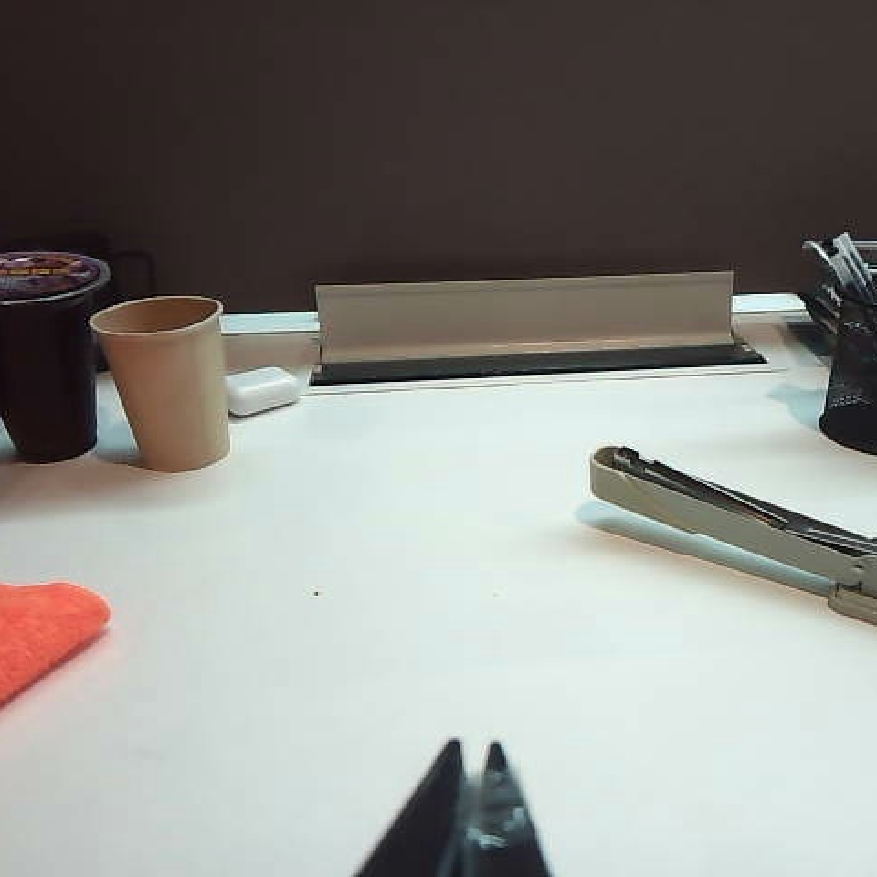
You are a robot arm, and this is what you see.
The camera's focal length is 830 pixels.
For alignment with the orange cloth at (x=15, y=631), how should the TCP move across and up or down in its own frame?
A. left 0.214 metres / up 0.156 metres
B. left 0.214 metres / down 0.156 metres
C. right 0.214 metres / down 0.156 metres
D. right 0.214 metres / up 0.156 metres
B
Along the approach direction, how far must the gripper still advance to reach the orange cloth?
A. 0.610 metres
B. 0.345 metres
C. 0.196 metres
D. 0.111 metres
C
